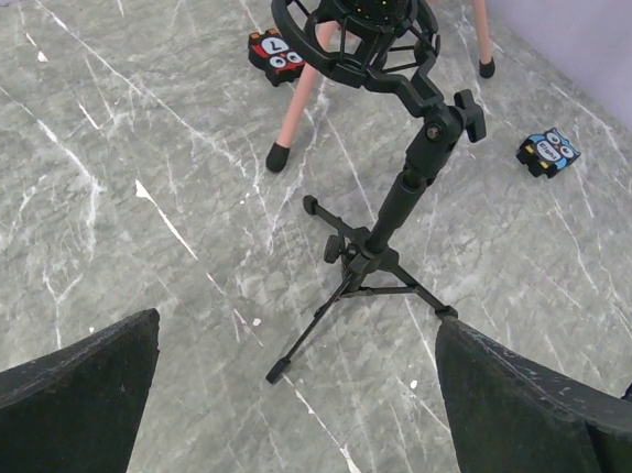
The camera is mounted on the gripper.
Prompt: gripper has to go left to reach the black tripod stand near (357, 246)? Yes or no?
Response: no

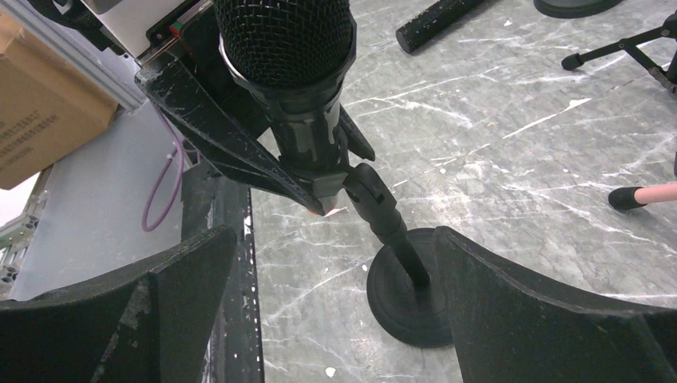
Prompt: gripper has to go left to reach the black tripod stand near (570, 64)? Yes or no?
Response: no

